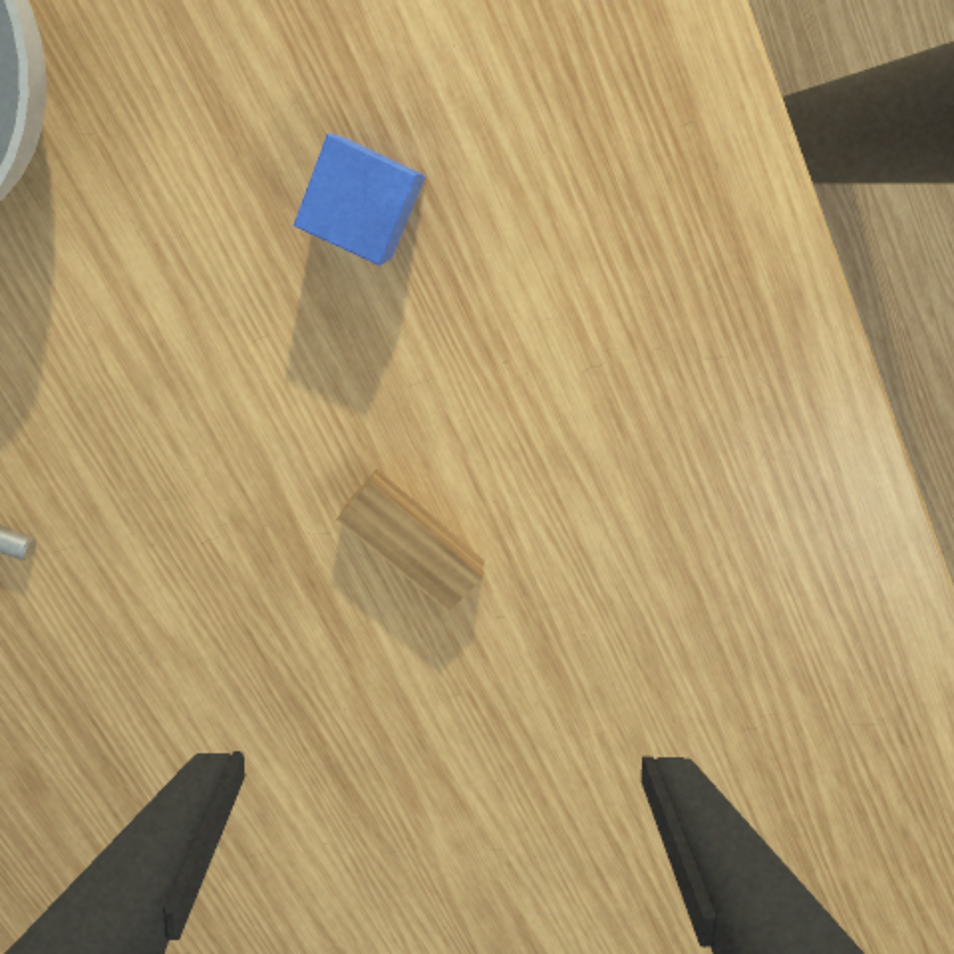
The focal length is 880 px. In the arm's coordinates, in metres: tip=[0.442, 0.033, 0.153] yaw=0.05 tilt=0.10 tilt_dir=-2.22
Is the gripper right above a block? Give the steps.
Block: at (412, 541)
Where the gripper would land: (485, 429)
Offset right in the picture: about -0.028 m
Offset up in the picture: about -0.044 m
Picture right, in the arm's axes = (cos(yaw), sin(yaw)) = (cos(0.05), sin(0.05)) = (0.999, 0.050)
Picture up, in the arm's axes = (-sin(yaw), cos(yaw)) = (-0.050, 0.999)
Move = offset right * picture right + offset up * picture up = -0.028 * (0.999, 0.050) + (-0.044) * (-0.050, 0.999) = (-0.026, -0.045) m
Goal = tip + move = (0.442, 0.033) + (-0.026, -0.045) = (0.416, -0.012) m
Distance to move = sqrt((-0.026)^2 + (-0.045)^2) = 0.052 m
Lined up (within 0.02 m)? 0.052 >= 0.02, so no
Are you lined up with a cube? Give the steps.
Cube: at (358, 199)
Where the gripper would land: (485, 429)
Offset right in the picture: about -0.045 m
Offset up in the picture: about 0.089 m
Picture right, in the arm's axes = (cos(yaw), sin(yaw)) = (cos(0.05), sin(0.05)) = (0.999, 0.050)
Picture up, in the arm's axes = (-sin(yaw), cos(yaw)) = (-0.050, 0.999)
Move = offset right * picture right + offset up * picture up = -0.045 * (0.999, 0.050) + 0.089 * (-0.050, 0.999) = (-0.049, 0.087) m
Goal = tip + move = (0.442, 0.033) + (-0.049, 0.087) = (0.393, 0.120) m
Distance to move = sqrt((-0.049)^2 + 0.087^2) = 0.100 m
Lined up (within 0.02 m)? 0.100 >= 0.02, so no
